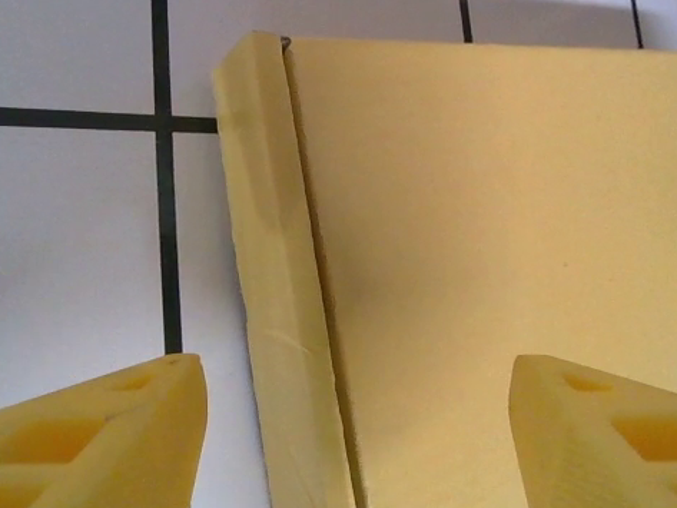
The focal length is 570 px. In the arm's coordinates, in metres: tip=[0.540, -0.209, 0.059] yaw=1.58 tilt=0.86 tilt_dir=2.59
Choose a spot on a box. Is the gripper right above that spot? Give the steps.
Box: at (451, 211)
Where the gripper would land: (298, 370)
Gap right in the image ≈ 0.038 m
Gap up in the image ≈ 0.035 m
Image right, in the arm's axes = (cos(yaw), sin(yaw)) = (cos(1.58), sin(1.58)) = (-0.009, 1.000)
Image up, in the arm's axes = (-sin(yaw), cos(yaw)) = (-1.000, -0.009)
Move = gap right × image right + gap up × image up = 0.038 × (-0.009, 1.000) + 0.035 × (-1.000, -0.009) = (-0.035, 0.038) m
New position = tip + move = (0.540, -0.209) + (-0.035, 0.038) = (0.505, -0.171) m
Distance to move = √((-0.035)² + 0.038²) = 0.052 m
Lined up (within 0.02 m)? 0.052 ≥ 0.02, so no
